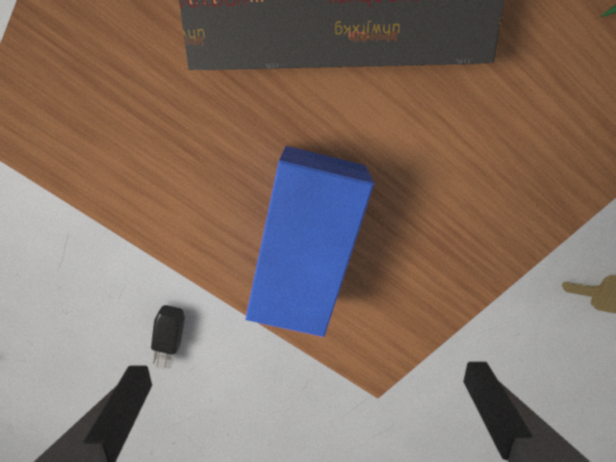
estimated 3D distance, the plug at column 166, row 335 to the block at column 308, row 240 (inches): 4.8
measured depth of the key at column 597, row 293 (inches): 8.8
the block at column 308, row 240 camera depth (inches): 6.9
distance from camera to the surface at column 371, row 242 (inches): 8.5
